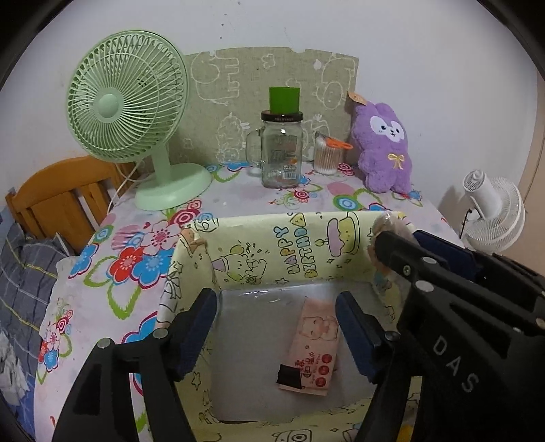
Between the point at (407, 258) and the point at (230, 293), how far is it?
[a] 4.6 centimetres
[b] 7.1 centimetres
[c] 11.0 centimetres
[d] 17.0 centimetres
[d]
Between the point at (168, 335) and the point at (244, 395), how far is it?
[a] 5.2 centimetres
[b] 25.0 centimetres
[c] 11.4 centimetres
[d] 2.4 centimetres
[c]
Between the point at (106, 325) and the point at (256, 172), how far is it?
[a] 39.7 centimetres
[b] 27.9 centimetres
[a]
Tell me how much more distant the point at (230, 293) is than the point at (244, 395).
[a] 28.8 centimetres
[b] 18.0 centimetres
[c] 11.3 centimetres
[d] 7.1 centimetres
[d]
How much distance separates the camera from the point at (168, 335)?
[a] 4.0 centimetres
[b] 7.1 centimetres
[b]
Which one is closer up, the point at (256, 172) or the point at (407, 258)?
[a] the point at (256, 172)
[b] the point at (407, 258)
[b]
